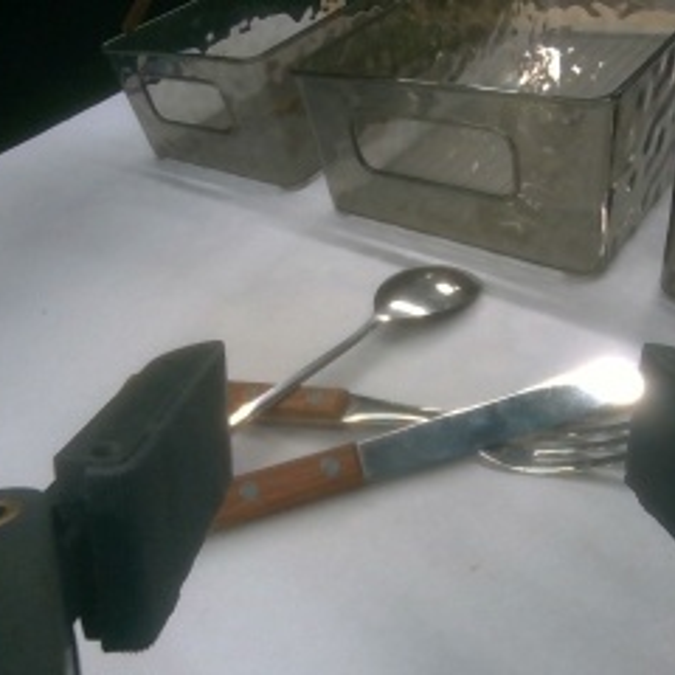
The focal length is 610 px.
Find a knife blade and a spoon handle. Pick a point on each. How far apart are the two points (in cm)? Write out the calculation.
Knife blade: at (268, 490), depth ≈ 19.3 cm
Spoon handle: at (243, 414), depth ≈ 22.2 cm
Gap across the image ≈ 2.5 cm
Depth gap = 22.2 - 19.3 = 2.9 cm
Distance = √(gap across the image² + depth gap²) = √(2.5² + 2.9²) = 3.8 cm
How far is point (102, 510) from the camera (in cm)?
6.4
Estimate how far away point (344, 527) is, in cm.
19.2
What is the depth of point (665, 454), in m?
0.091
